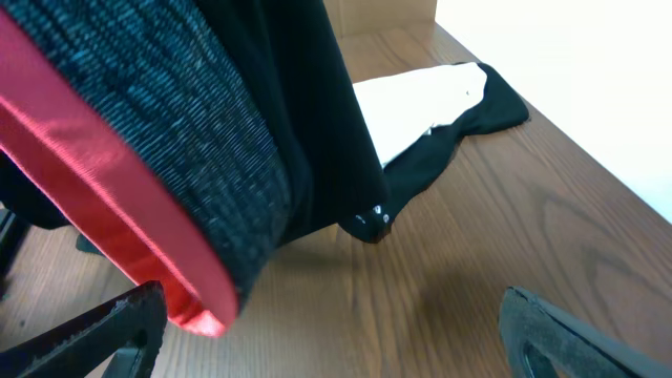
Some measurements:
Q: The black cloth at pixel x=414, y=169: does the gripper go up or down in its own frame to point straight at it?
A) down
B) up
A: A)
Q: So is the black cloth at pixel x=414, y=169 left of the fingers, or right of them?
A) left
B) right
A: B)
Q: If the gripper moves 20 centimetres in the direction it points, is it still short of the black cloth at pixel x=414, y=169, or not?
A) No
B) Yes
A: B)
